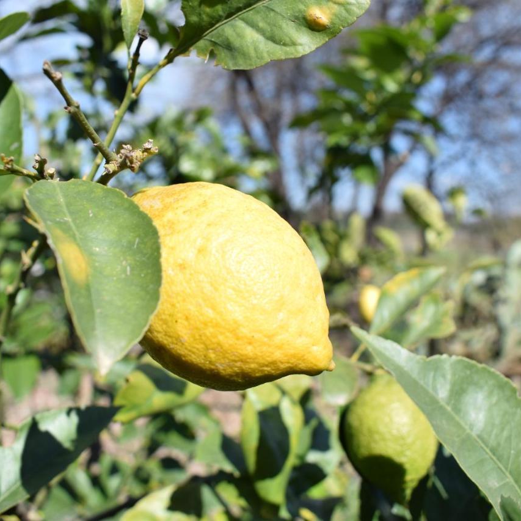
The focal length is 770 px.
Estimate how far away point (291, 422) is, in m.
0.445
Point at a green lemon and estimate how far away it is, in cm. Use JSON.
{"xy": [388, 439], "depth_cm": 37.1}
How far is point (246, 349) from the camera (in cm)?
27.9
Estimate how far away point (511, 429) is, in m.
0.322
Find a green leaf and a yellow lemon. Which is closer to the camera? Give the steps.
Green leaf: pixel (102, 261), depth ≈ 25.1 cm
Yellow lemon: pixel (233, 290), depth ≈ 27.9 cm
Comparison: 25.1 < 27.9
Closer to the camera: green leaf
